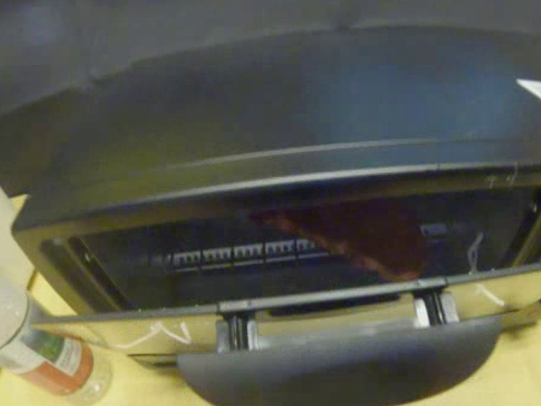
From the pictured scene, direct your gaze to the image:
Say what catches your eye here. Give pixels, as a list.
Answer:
- single electric oven (325, 164)

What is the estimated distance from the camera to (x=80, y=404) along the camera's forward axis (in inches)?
9.14

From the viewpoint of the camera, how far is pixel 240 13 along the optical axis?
436mm

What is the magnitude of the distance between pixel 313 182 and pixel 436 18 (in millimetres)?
468

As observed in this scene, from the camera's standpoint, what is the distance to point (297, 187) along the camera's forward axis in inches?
5.49

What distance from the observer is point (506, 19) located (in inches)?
17.10

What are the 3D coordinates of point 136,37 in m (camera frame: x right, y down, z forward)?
(-0.175, -0.248, 0.439)

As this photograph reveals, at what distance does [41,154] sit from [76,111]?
0.340 feet

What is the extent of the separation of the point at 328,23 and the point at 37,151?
0.467 metres

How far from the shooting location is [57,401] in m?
0.246

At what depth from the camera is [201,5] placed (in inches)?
16.65

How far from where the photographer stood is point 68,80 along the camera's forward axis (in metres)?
0.461

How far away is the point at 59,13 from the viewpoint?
1.291ft

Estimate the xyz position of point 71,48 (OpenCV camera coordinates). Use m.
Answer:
(-0.266, -0.243, 0.430)
